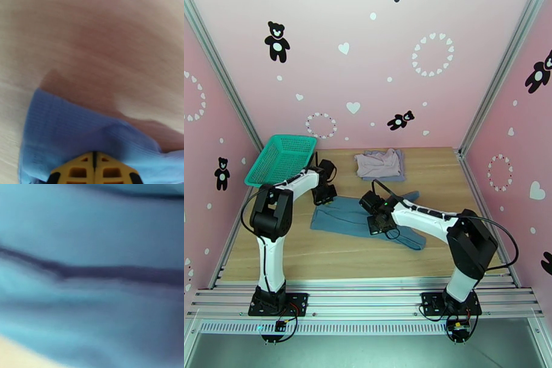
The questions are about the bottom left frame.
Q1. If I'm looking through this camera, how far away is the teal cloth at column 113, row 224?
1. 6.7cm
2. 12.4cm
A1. 2.

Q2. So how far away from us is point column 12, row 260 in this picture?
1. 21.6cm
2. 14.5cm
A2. 2.

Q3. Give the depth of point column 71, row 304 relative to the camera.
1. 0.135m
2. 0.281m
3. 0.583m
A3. 1.

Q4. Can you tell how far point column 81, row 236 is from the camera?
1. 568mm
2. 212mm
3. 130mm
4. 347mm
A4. 3.

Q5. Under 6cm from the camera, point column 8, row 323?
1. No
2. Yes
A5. 1.

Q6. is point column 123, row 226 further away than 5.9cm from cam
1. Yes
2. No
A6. 1.

